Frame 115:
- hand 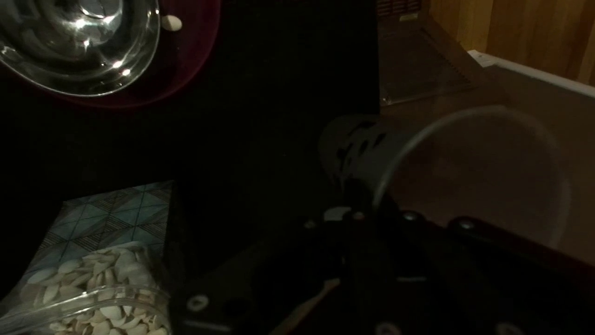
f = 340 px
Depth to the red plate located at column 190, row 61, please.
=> About 30.4 cm.
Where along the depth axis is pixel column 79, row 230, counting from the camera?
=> About 31.1 cm.
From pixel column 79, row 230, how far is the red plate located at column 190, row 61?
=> About 18.4 cm.
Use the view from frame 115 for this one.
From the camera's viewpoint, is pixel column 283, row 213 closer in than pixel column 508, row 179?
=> No.
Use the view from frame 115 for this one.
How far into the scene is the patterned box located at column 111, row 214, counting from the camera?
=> About 32.7 cm.
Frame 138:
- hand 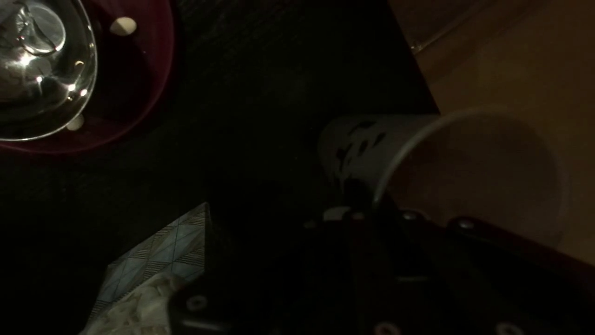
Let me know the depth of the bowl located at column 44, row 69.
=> About 22.6 cm.
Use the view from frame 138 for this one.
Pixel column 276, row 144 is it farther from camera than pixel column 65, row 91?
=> Yes.
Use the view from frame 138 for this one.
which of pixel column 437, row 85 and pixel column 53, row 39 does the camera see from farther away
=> Pixel column 437, row 85.
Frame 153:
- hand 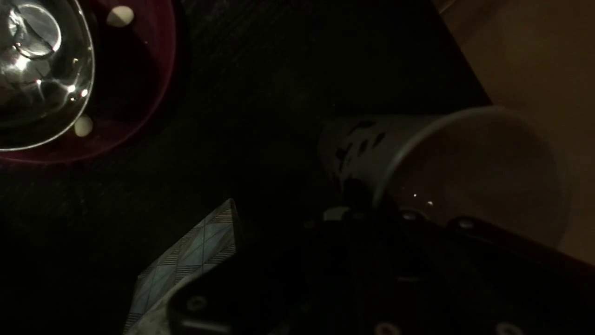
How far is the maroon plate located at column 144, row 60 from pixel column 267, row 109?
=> About 9.9 cm.
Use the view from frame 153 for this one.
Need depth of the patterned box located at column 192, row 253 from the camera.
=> About 26.8 cm.
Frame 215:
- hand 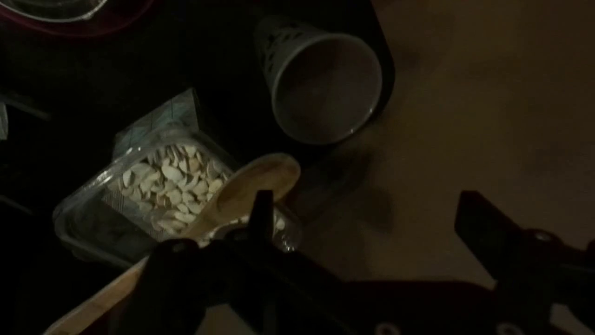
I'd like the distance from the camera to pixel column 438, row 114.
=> About 53.0 cm.
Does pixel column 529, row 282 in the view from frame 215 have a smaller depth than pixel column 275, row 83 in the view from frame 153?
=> Yes.
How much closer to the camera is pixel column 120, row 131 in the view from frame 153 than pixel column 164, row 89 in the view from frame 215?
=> 15.8 cm.
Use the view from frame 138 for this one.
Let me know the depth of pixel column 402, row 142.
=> About 14.6 cm.
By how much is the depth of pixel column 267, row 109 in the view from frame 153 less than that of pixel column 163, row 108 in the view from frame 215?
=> 11.8 cm.
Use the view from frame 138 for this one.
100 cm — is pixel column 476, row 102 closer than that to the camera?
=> Yes.
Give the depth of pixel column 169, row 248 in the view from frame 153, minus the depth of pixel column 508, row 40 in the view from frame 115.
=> -88.3 cm.
